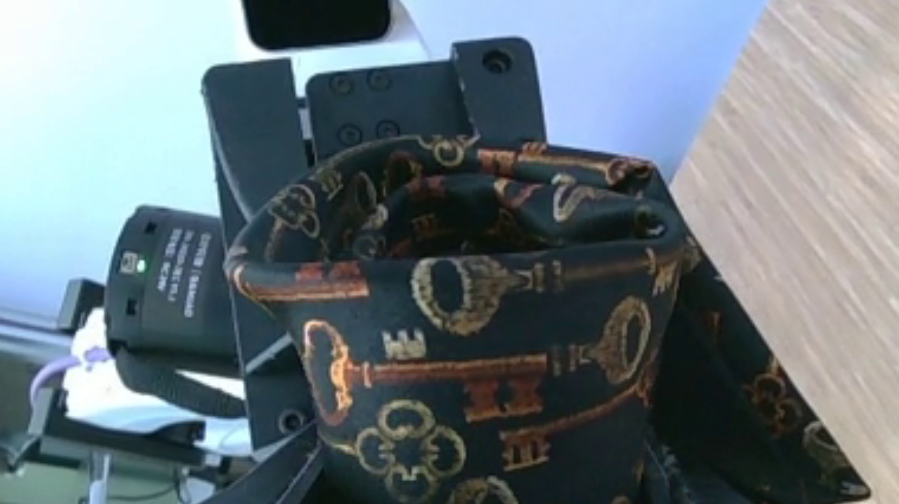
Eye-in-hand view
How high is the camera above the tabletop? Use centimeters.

approx. 34.2 centimeters

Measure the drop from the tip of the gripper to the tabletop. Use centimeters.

approx. 29.2 centimeters

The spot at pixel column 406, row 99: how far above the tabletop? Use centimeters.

approx. 30.0 centimeters

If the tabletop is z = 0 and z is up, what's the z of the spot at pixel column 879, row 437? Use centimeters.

approx. 0.0 centimeters

